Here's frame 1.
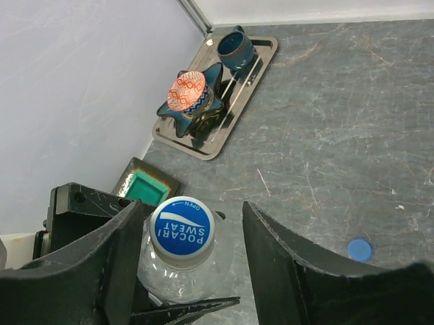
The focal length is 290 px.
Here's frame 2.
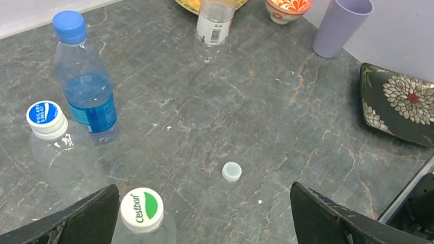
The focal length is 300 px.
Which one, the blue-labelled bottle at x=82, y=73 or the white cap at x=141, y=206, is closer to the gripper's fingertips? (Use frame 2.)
white cap
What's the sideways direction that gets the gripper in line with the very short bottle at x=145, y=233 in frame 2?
left
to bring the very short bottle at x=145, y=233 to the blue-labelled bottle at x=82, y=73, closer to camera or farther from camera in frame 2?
farther
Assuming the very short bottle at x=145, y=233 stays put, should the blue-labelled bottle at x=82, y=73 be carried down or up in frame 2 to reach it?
down
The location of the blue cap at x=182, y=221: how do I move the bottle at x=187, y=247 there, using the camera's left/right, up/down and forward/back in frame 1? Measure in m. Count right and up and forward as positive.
-0.002, 0.011, 0.003
